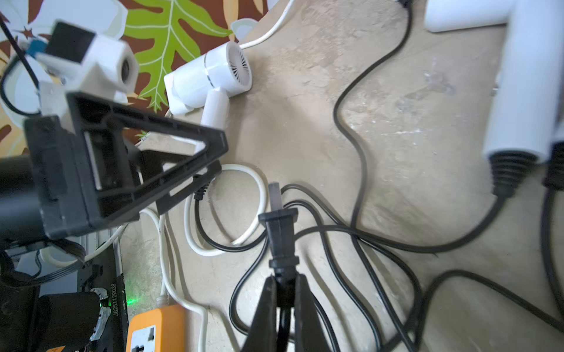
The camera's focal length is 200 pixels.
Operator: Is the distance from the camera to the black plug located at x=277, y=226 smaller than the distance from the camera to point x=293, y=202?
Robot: Yes.
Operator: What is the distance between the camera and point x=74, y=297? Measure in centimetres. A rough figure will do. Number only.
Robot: 25
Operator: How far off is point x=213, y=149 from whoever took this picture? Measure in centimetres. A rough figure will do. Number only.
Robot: 14
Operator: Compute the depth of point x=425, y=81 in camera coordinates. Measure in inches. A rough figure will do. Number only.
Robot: 8
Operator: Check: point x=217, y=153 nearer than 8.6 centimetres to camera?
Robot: No.
